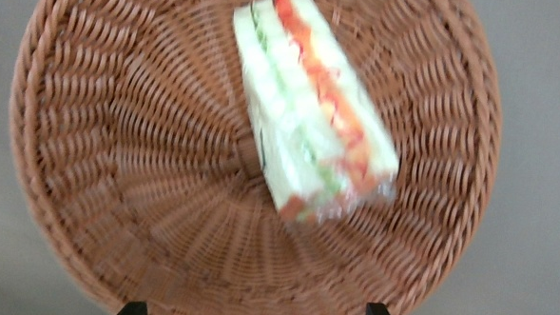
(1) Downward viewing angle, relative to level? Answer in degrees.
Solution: 80
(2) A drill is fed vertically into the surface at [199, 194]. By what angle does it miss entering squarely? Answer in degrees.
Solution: 2
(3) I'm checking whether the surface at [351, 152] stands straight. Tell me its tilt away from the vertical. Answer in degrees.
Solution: 60
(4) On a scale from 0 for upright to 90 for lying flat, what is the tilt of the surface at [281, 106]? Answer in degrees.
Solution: 42
